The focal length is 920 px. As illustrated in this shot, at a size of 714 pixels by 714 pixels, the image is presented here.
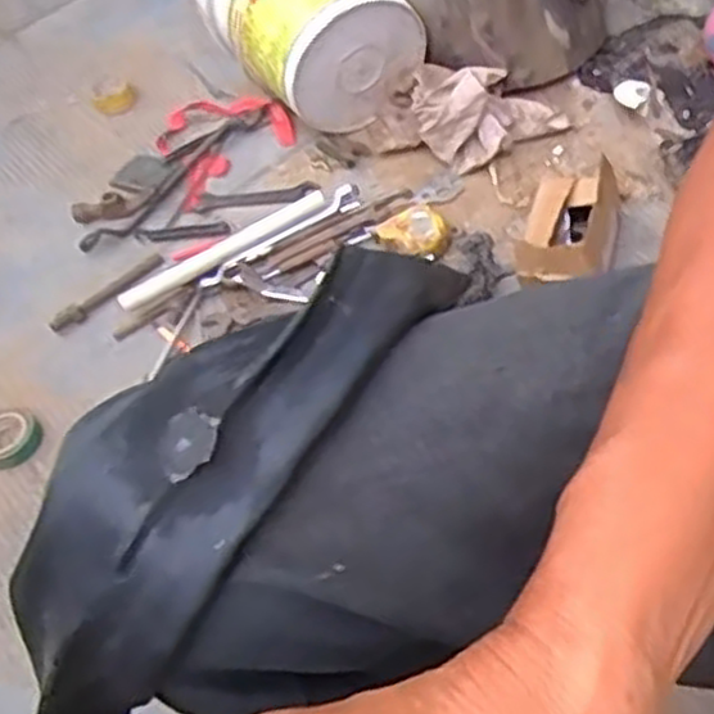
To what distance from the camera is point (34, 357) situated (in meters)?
1.004

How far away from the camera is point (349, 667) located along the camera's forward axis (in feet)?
1.124

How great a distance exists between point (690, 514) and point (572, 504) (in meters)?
0.031

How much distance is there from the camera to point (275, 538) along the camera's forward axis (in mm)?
296

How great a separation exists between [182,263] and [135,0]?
1.666 feet

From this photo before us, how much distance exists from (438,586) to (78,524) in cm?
11.2

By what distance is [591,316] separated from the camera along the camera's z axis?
327 millimetres

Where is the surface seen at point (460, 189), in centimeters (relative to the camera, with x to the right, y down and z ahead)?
(11.8, -18.7, 101.1)

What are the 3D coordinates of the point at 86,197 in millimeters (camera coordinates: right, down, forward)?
(-307, -191, 1152)

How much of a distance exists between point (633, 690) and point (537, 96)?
942 millimetres

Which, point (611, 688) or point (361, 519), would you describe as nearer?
point (611, 688)

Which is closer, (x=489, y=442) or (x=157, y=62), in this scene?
(x=489, y=442)

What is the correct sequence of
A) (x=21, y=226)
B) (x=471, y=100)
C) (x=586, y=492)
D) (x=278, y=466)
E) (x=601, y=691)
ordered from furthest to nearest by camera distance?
(x=21, y=226)
(x=471, y=100)
(x=278, y=466)
(x=586, y=492)
(x=601, y=691)

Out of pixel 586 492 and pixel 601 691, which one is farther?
pixel 586 492

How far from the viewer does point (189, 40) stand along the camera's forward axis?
4.035 feet

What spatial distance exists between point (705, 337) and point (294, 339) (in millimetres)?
135

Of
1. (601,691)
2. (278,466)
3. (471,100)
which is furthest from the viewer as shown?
(471,100)

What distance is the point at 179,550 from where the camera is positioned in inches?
11.48

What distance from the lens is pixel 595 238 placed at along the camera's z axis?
2.779ft

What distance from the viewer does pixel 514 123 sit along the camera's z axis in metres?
1.017

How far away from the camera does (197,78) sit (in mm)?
1195

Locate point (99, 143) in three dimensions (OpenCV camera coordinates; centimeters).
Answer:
(-30.1, -26.2, 117.9)

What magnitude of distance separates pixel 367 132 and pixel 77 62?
16.10 inches
